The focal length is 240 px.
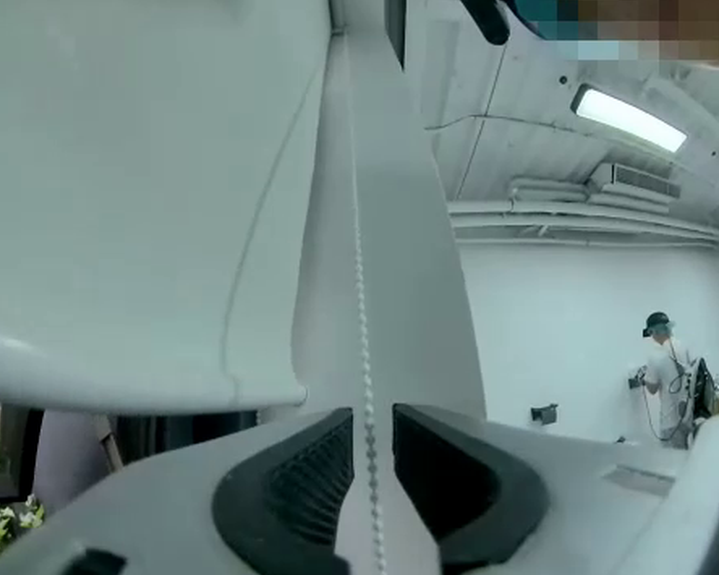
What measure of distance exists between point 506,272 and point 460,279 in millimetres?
1873

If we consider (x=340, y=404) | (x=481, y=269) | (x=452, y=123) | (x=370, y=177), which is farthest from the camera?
(x=481, y=269)

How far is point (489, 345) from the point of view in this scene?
1.598 m

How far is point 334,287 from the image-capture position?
0.268 metres

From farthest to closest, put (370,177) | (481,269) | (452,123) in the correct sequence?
1. (481,269)
2. (452,123)
3. (370,177)

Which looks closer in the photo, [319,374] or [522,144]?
[319,374]

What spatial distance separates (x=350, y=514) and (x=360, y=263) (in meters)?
0.256

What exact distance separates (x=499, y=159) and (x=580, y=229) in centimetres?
108.0

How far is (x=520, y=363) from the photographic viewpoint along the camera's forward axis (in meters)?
1.525

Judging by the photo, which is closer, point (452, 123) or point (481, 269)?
point (452, 123)

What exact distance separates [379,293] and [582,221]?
7.477 feet

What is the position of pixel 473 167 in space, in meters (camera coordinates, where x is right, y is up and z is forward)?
(0.827, 0.877, 1.584)

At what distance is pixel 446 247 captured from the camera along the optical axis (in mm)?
275

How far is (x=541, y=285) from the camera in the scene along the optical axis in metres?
1.724

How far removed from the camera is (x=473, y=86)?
3.474 feet

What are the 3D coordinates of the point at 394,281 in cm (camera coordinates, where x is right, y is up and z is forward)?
(3.8, 0.7, 26.5)

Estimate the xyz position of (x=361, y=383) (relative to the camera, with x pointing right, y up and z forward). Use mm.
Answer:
(2, -92, 225)

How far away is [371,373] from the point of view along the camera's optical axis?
0.749 feet

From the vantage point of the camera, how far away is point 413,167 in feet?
1.090

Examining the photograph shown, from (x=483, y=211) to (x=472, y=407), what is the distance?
64.10 inches

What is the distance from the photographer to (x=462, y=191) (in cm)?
181.6

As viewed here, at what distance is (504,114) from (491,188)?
2.159 ft
